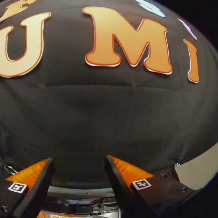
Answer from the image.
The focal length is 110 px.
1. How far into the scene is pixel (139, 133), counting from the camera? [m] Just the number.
0.486
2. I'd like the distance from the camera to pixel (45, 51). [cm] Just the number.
27.5
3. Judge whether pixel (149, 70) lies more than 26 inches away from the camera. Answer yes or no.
no
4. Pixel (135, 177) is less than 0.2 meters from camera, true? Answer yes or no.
yes
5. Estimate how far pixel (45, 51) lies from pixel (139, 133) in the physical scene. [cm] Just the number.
53.6
